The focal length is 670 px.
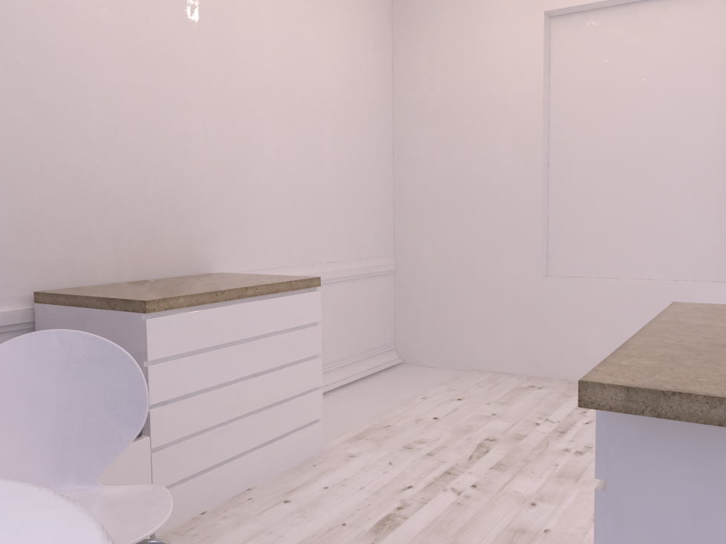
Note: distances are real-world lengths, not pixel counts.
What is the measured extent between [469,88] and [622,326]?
6.40ft

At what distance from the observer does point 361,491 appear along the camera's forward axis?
107 inches

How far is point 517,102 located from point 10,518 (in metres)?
4.17

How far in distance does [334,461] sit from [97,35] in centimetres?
216

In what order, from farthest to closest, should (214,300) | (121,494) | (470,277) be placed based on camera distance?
(470,277) → (214,300) → (121,494)

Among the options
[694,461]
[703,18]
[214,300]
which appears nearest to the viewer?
[694,461]

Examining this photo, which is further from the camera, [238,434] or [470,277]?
[470,277]

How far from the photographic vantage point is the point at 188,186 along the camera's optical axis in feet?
11.0

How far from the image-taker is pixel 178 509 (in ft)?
7.96

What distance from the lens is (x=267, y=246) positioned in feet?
12.7

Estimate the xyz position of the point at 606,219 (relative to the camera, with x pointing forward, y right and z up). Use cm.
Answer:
(447, 163, 35)

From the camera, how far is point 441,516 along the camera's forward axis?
2.48 metres

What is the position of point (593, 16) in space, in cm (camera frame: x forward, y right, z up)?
(442, 152, 169)

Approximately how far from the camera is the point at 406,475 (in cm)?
288

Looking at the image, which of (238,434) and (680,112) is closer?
(238,434)

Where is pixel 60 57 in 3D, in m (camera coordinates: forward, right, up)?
(2.73, -1.25, 0.88)

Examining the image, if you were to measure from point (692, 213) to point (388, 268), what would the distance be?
2.09 m

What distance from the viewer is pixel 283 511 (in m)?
2.54

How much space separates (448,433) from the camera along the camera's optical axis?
11.3 ft

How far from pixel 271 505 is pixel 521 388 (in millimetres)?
2236

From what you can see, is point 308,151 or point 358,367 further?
point 358,367

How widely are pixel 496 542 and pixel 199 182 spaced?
2.21 m

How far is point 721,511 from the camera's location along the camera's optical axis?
1.11m
